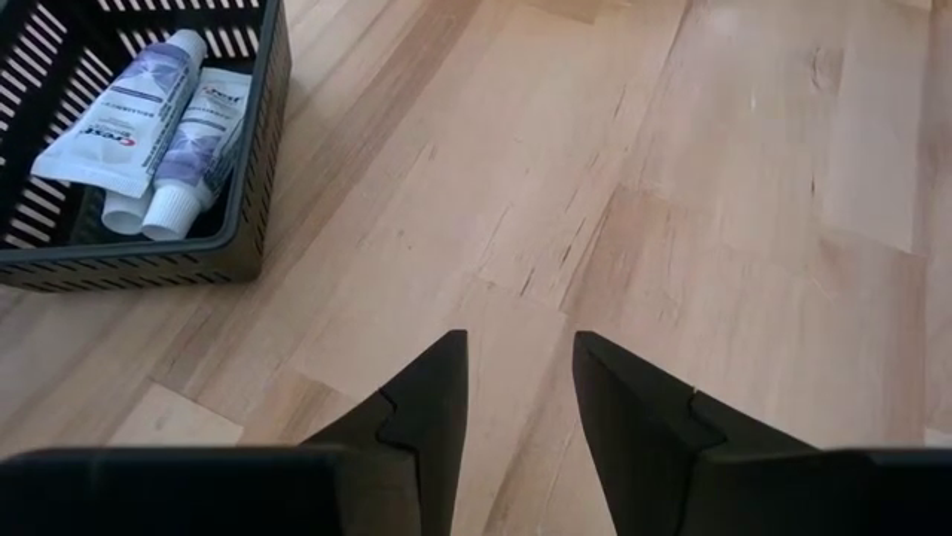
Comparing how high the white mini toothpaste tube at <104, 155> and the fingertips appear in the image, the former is higher.
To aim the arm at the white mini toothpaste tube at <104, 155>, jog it 158 mm to the left and 35 mm up.
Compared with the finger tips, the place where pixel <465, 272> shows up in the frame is higher.
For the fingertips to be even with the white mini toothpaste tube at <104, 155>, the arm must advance 94 mm.
